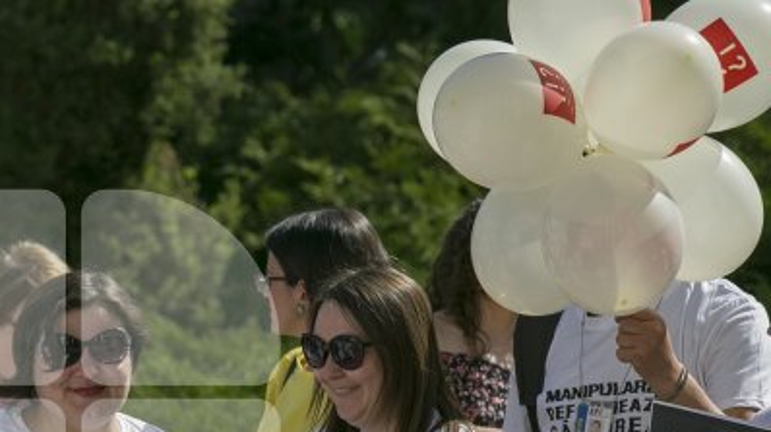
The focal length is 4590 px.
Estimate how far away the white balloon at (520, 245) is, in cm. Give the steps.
Edge pixels: (496, 189), (529, 315)
True size ≈ 26.9 cm
Apparent size = sqrt((529 - 496)^2 + (315 - 189)^2) = 130 px
Distance from the camera = focal length * true size / apparent size = 4590 * 26.9 / 130 = 949.8 cm
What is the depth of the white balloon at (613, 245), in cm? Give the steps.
Edge pixels: (610, 153), (610, 317)
True size ≈ 31.9 cm
Apparent size = 317 - 153 = 164 px
Distance from the camera = focal length * true size / apparent size = 4590 * 31.9 / 164 = 892.8 cm
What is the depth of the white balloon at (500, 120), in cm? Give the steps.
Edge pixels: (431, 125), (584, 125)
True size ≈ 30.0 cm
Apparent size = 584 - 431 = 153 px
Distance from the camera = focal length * true size / apparent size = 4590 * 30.0 / 153 = 900.0 cm
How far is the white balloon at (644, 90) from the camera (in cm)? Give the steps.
Edge pixels: (582, 92), (723, 92)
True size ≈ 26.8 cm
Apparent size = 723 - 582 = 141 px
Distance from the camera = focal length * true size / apparent size = 4590 * 26.8 / 141 = 872.4 cm
